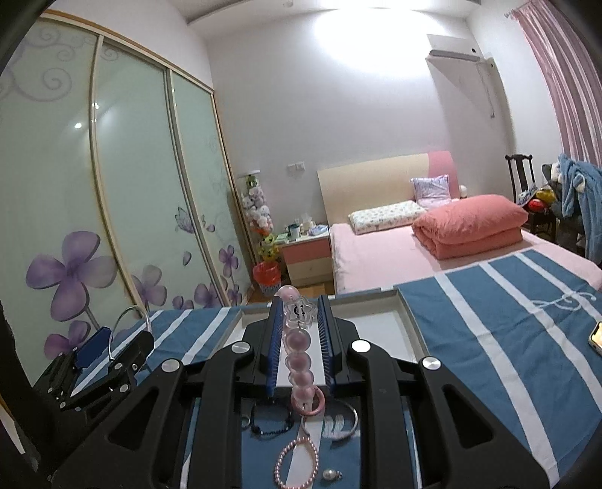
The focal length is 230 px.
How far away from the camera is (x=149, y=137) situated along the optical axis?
3.770 ft

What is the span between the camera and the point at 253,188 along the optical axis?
7.100 ft

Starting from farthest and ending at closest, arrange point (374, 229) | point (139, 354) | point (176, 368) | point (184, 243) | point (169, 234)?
point (374, 229) > point (184, 243) > point (169, 234) > point (139, 354) > point (176, 368)

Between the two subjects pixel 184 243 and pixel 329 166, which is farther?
pixel 329 166

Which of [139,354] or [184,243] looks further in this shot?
[184,243]

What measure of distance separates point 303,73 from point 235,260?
206.0 centimetres

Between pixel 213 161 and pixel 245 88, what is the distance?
94.3cm

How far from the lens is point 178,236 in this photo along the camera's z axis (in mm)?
1388

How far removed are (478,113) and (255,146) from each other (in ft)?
8.795

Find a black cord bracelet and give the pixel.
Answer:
(272, 420)

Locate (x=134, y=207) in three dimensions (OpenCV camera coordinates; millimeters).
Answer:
(-897, -199, 1010)

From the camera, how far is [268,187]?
235.4cm

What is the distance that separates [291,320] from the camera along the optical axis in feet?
0.393

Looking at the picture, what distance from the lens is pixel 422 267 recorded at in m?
1.123

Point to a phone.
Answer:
(596, 336)

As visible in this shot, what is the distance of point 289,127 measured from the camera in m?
2.163

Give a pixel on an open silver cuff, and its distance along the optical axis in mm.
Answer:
(331,423), 212 mm

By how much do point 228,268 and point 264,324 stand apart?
196.0 cm

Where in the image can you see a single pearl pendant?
(330, 475)

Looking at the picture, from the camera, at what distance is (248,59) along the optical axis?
1959 mm

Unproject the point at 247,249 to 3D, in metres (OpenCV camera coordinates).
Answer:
(-0.572, 0.051, 2.458)

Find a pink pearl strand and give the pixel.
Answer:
(297, 465)

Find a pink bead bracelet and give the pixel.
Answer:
(299, 350)
